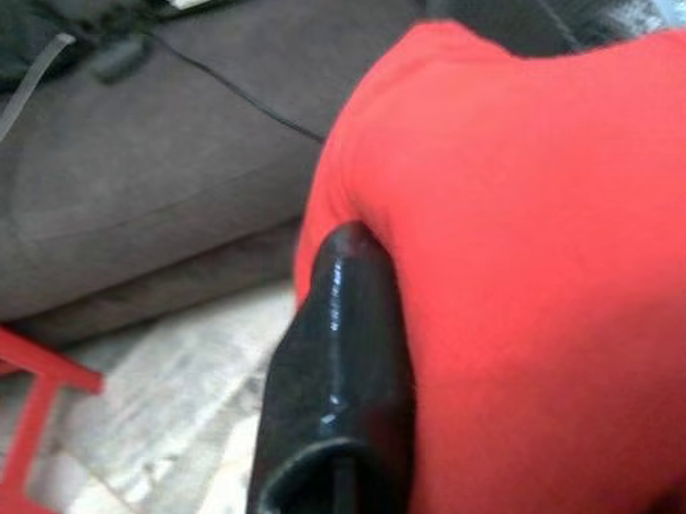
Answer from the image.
distance camera the spot at (5, 475)
79.9 cm
distance camera the spot at (138, 11)
85.9 cm
distance camera the spot at (19, 190)
77.7 cm
distance camera the spot at (230, 508)
77.0 cm
